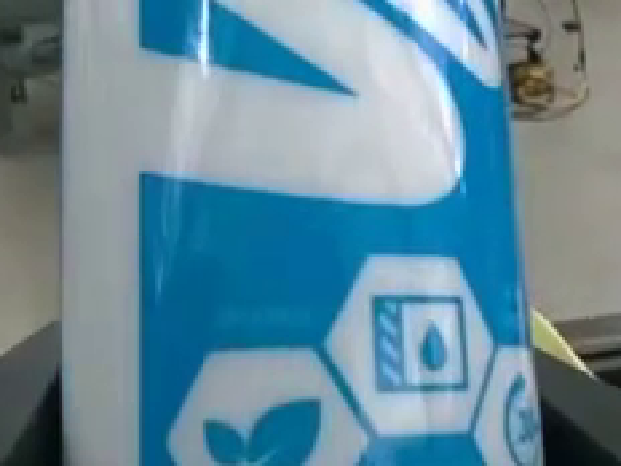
> Work out whether pixel [250, 175] or pixel [547, 28] is the more distant one.
pixel [547, 28]
> Depth of pixel [606, 12] from the viewer, in cm?
388.8 centimeters
> Work out which of pixel [6, 320] and pixel [111, 137] is closer to the camera.
pixel [111, 137]
> I'd like the distance from the camera to pixel [44, 445]. Report lengths in cm.
7.7 centimeters
